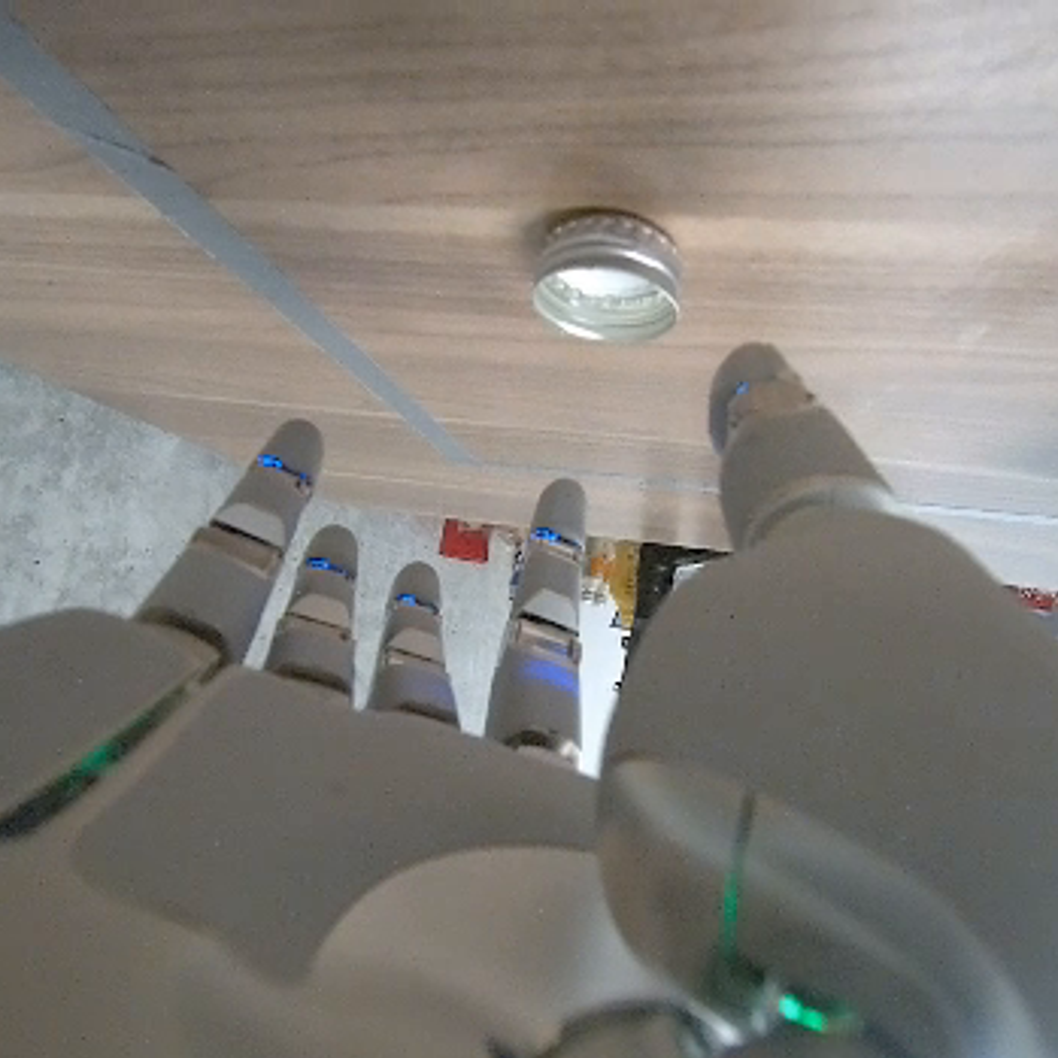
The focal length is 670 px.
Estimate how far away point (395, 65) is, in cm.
12.7
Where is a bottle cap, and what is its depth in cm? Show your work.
Position in the image: (607, 274)
Edges: (532, 275), (680, 275)
Size in the image = 680 − 532 = 148 px
Physical size ≈ 3.6 cm
Distance = focal length × physical size ÷ size in the image = 670 × 3.6 ÷ 148 = 16.3 cm
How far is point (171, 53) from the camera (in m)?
0.13
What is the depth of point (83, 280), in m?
0.24
